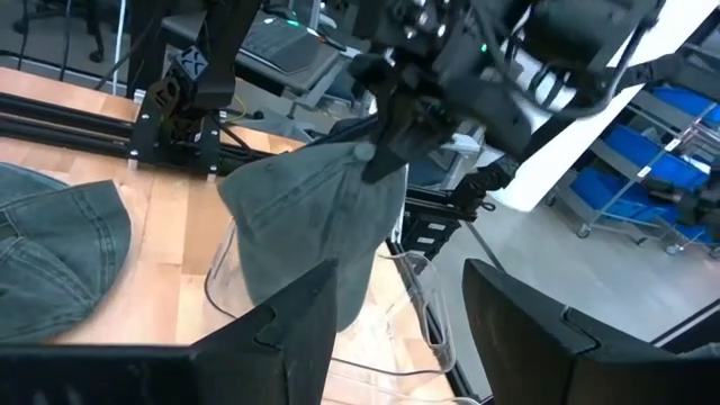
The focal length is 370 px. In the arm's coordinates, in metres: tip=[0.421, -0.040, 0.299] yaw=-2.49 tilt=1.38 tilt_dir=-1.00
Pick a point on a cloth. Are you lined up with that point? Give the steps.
Cloth: at (63, 221)
Spot straight below the gripper: below the picture
Offset right in the picture ≈ -0.238 m
Offset up in the picture ≈ 0.228 m
Picture right, in the arm's axes = (cos(yaw), sin(yaw)) = (cos(-2.49), sin(-2.49)) = (-0.795, -0.606)
Picture up, in the arm's axes = (-sin(yaw), cos(yaw)) = (0.606, -0.795)
Move = offset right * picture right + offset up * picture up = -0.238 * (-0.795, -0.606) + 0.228 * (0.606, -0.795) = (0.327, -0.037) m
Target = tip + move = (0.421, -0.040) + (0.327, -0.037) = (0.748, -0.077) m
Length of the move = sqrt(0.327^2 + (-0.037)^2) = 0.329 m
Lined up (within 0.02 m)? 0.329 >= 0.02, so no
